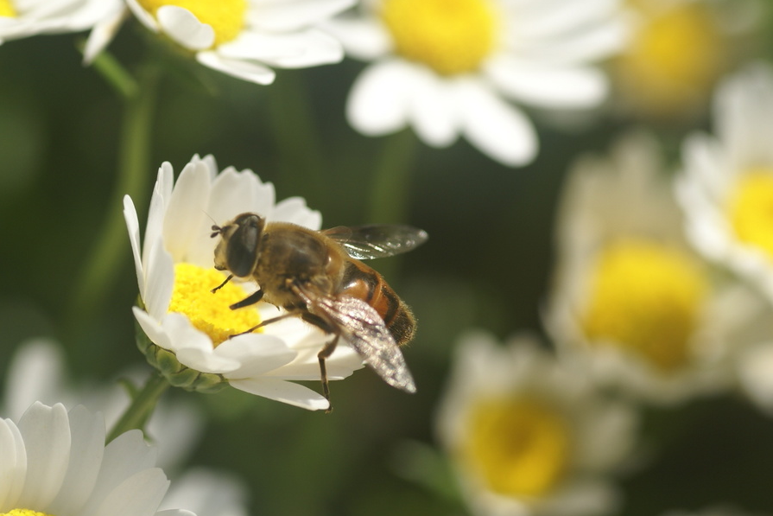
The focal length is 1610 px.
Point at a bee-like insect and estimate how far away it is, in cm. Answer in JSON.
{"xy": [326, 285], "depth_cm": 9.4}
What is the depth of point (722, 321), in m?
0.133
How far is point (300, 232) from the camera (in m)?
0.093
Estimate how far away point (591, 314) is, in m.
0.132
